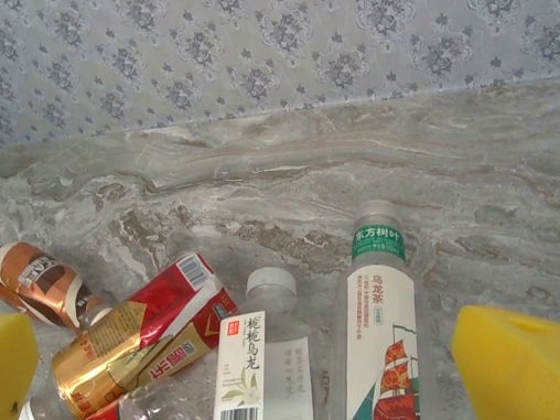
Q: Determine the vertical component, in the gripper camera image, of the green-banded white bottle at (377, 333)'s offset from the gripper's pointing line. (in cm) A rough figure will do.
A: down by 13 cm
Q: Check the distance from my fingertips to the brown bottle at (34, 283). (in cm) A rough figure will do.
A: approx. 37 cm
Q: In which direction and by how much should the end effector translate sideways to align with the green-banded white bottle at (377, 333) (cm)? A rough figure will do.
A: right by 8 cm
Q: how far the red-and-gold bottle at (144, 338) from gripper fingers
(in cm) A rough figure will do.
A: approx. 25 cm
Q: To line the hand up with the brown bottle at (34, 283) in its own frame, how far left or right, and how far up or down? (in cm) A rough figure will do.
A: left by 19 cm, then down by 20 cm
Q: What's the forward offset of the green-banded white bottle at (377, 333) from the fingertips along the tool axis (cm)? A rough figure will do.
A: approx. 12 cm
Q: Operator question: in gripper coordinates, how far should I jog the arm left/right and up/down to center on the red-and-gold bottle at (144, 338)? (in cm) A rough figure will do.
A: left by 7 cm, then down by 18 cm
